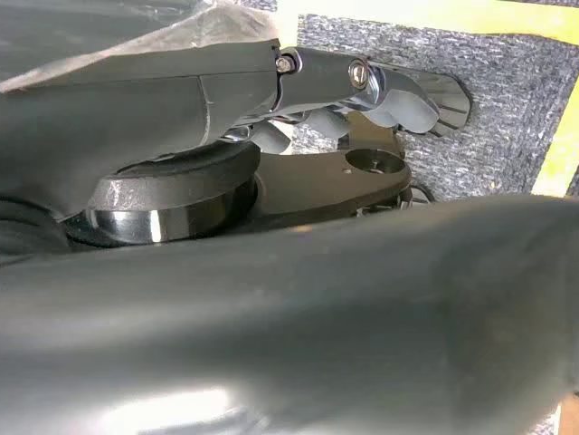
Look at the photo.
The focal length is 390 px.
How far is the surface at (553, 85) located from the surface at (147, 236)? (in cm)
approximately 55.7 centimetres
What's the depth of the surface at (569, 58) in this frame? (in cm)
approximately 47.4 centimetres
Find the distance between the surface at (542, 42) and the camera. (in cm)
approximately 48.4 centimetres
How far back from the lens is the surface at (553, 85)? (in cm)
approximately 49.5 centimetres
